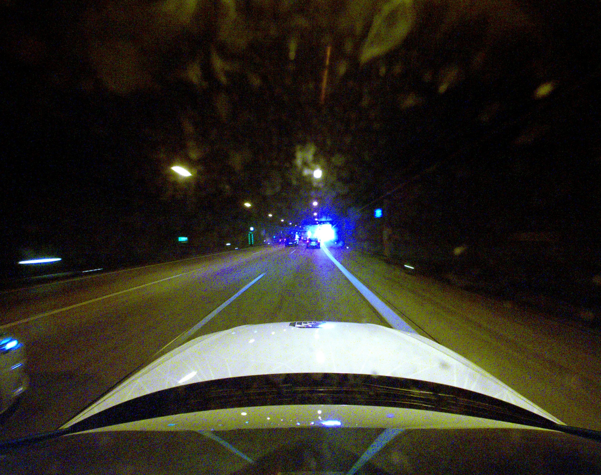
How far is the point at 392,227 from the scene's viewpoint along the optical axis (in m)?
14.3

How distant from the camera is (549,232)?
4919 millimetres

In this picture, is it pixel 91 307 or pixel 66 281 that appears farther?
pixel 66 281

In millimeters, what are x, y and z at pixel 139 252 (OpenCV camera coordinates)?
(-10474, 1048, 14217)

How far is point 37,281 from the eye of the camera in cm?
810

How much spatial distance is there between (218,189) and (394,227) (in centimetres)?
1183

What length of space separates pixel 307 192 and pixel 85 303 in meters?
15.0

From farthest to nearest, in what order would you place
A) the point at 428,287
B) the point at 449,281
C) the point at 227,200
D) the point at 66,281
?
the point at 227,200 > the point at 66,281 > the point at 449,281 > the point at 428,287

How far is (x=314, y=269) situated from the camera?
1060 centimetres

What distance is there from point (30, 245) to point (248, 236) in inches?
1150

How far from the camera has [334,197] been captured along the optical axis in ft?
69.9

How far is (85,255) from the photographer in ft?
35.8

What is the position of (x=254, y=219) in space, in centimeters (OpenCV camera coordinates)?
(-862, -291, 3856)

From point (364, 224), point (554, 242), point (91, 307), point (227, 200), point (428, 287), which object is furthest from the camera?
point (364, 224)

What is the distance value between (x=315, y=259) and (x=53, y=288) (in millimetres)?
11701

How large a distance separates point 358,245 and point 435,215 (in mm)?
16581

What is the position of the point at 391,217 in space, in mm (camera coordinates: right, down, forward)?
(5533, -1146, 14367)

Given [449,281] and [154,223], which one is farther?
[154,223]

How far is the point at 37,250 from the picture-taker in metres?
8.94

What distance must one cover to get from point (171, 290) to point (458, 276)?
8.95m

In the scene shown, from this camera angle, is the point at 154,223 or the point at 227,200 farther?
the point at 227,200

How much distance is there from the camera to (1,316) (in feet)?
15.4

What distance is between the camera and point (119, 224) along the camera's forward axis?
12.9 meters
